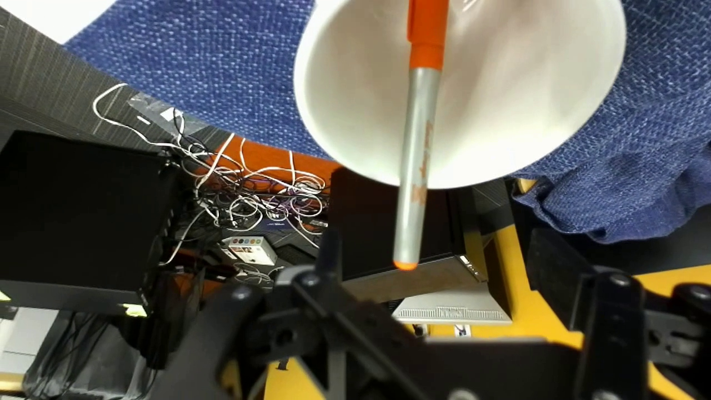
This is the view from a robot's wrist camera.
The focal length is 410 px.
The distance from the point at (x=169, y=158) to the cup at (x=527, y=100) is 1475mm.
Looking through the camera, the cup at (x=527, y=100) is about 142mm away.
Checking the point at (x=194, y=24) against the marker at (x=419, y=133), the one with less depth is the marker at (x=419, y=133).
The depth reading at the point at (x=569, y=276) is 133mm.
